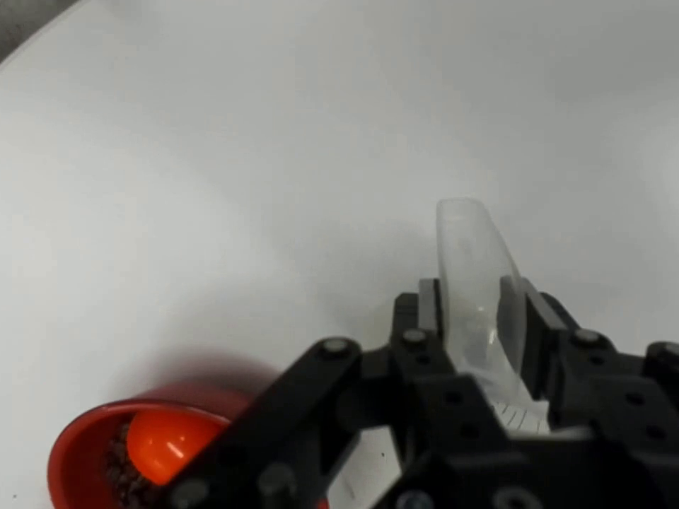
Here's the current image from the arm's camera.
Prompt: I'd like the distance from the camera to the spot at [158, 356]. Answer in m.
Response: 0.326m

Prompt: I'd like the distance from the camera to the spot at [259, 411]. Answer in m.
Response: 0.103m

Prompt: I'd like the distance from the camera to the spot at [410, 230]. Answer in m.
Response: 0.256m

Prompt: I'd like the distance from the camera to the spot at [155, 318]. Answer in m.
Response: 0.314m

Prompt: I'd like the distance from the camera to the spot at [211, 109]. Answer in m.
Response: 0.251m

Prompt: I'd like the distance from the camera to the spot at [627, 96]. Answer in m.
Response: 0.209m

